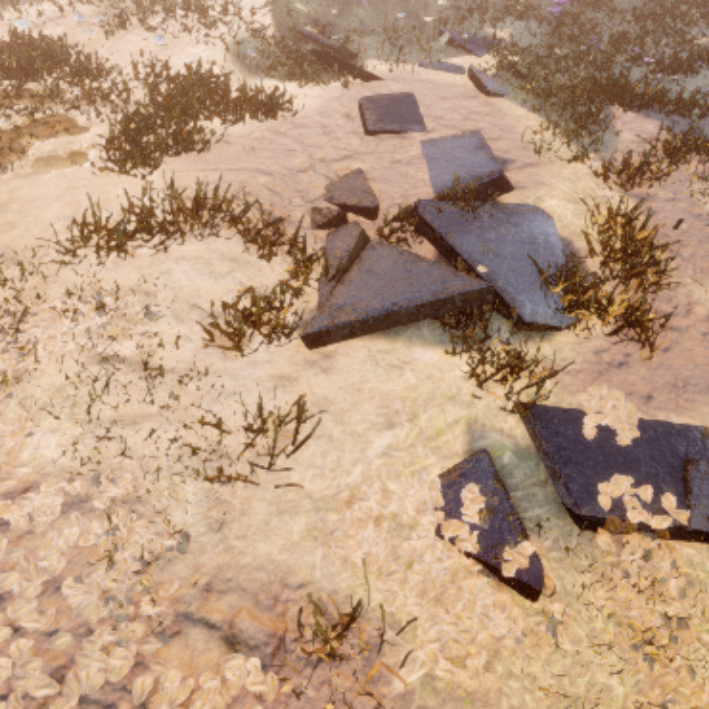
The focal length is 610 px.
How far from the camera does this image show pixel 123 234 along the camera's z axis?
7158 mm

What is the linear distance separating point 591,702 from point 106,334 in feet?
16.4

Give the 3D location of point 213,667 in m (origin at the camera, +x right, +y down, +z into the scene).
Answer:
(-0.85, 1.94, 4.41)

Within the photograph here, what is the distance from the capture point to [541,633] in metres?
4.20

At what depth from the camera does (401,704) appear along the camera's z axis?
13.6 ft

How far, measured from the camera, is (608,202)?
7880mm

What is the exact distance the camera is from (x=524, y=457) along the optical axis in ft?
17.2

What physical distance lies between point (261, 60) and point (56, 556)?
9.86m

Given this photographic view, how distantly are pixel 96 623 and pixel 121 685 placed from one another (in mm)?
416

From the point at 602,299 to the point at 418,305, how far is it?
2202 millimetres

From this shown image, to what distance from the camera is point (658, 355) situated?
5.90 meters

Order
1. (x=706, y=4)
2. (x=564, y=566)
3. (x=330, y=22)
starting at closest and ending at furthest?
(x=564, y=566) → (x=330, y=22) → (x=706, y=4)

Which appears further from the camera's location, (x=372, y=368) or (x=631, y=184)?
(x=631, y=184)

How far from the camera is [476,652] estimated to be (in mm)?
4243

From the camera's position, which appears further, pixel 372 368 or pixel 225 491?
pixel 372 368

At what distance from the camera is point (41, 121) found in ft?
31.4

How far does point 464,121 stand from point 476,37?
416cm

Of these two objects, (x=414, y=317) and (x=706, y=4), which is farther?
(x=706, y=4)

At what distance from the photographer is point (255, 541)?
16.3 feet

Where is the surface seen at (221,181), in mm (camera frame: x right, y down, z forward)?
(-1719, -2326, 8155)

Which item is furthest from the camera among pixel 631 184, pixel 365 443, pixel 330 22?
pixel 330 22

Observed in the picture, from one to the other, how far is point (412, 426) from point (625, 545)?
1958mm

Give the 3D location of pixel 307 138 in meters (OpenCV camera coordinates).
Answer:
(-0.73, -3.46, 9.57)
